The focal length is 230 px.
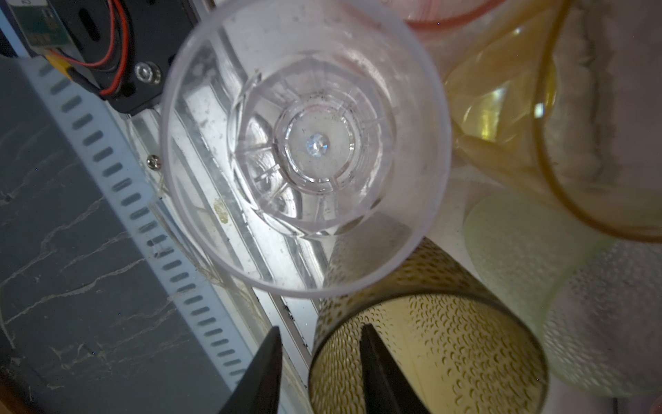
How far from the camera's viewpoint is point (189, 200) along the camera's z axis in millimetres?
164

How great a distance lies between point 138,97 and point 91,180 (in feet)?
0.234

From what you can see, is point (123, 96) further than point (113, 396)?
No

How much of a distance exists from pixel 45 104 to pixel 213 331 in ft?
0.622

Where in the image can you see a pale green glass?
[573,304]

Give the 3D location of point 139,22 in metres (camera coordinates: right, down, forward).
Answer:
(-0.099, -0.095, 0.128)

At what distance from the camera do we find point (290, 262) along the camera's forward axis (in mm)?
176

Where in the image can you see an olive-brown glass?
(430, 357)

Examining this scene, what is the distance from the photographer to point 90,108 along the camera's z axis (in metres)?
0.150

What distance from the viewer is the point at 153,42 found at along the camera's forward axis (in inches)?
5.15

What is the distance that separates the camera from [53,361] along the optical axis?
216 mm

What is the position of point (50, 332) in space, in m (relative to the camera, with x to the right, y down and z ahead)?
(-0.241, 0.105, 0.206)

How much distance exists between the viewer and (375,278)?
73 mm

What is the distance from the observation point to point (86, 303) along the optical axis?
7.67 inches

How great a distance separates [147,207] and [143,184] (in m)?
0.016

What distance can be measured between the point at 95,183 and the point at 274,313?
158mm

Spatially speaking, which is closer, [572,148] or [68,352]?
[572,148]

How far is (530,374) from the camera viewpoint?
0.246 feet
